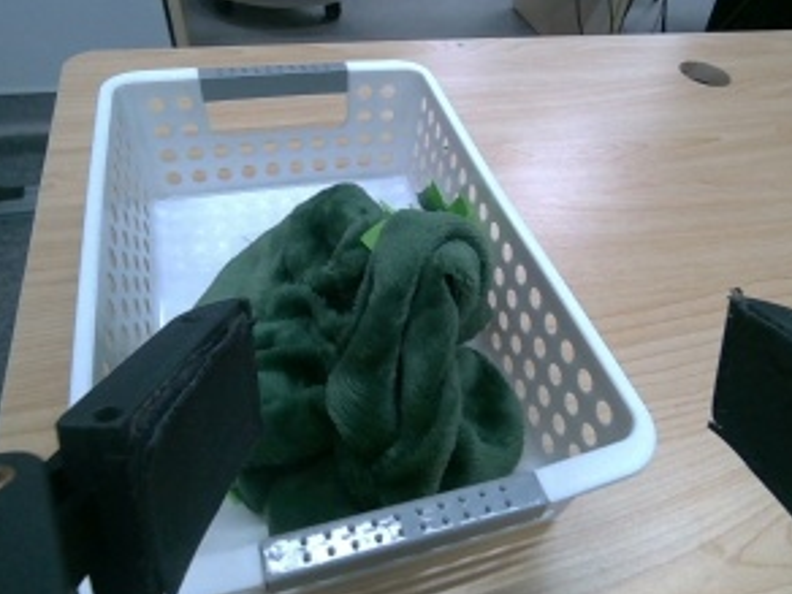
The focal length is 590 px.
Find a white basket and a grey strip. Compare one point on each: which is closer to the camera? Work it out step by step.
White basket: pixel (199, 180), depth ≈ 34.4 cm
Grey strip: pixel (318, 551), depth ≈ 15.4 cm
Depths: 15.4 < 34.4
Closer to the camera: grey strip
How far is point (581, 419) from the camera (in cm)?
22.2
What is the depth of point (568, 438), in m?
0.233
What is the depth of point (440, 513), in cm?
16.4
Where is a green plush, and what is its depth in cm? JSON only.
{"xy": [391, 410], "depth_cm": 19.3}
